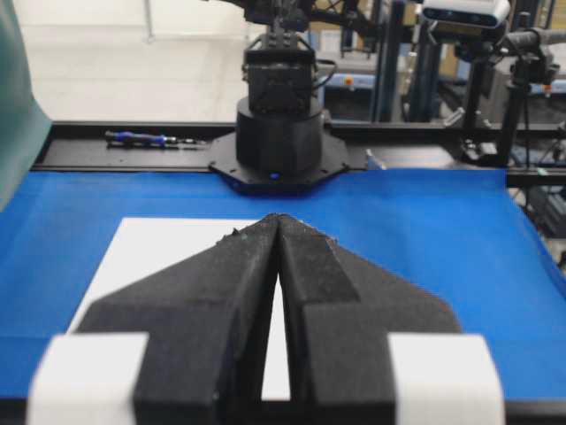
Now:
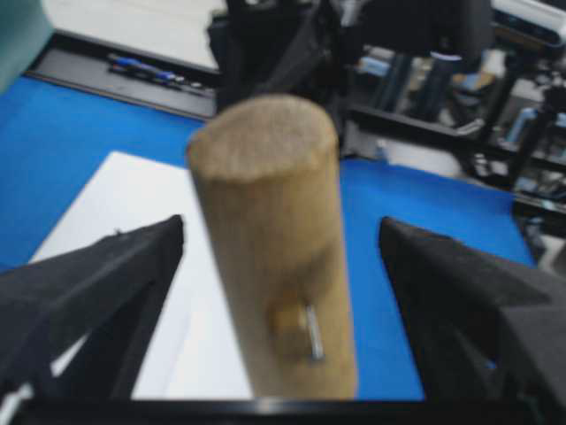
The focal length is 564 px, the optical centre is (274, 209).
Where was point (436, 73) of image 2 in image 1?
[421, 72]
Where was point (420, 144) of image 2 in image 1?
[409, 144]
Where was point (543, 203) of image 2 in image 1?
[538, 170]
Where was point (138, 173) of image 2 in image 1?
[149, 233]
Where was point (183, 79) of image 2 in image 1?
[175, 138]
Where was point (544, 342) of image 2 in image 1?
on the gripper
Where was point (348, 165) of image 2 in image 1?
[341, 179]
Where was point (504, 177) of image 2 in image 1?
[495, 155]
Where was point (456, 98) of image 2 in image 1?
[452, 91]
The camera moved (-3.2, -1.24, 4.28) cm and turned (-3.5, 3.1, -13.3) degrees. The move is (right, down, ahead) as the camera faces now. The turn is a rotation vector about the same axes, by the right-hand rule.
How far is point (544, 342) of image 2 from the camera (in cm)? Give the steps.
Same point in image 1: it moves with the camera, so can't triangulate
Depth: about 8.8 cm
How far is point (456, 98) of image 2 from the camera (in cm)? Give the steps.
Same point in image 1: (452, 91)
Lens distortion: small
Without the rotation = (452, 91) rotated by (3.5, -3.1, 13.3) degrees = (447, 98)
Disparity in x = 447 - 456 = -9 px, too small to triangulate
Depth: about 296.6 cm
